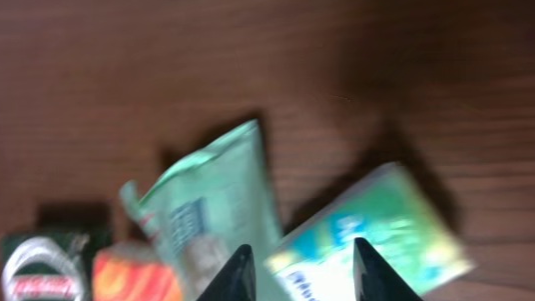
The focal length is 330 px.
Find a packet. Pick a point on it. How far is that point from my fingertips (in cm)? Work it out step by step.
Where the fingertips would meet: at (294, 271), depth: about 9.5 cm
Packet: at (204, 213), depth: about 14.6 cm
Ahead = object depth - fingertip depth = 14.6 - 9.5 = 5.1 cm
Right of the fingertips: about -4.1 cm
Down from the fingertips: about -0.7 cm
Total distance = sqrt(ahead^2 + right^2 + down^2) = sqrt(5.1^2 + (-4.1)^2 + (-0.7)^2) = 6.6 cm
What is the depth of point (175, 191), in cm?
15.4
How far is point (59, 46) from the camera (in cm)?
20.1
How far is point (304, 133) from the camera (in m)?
0.17
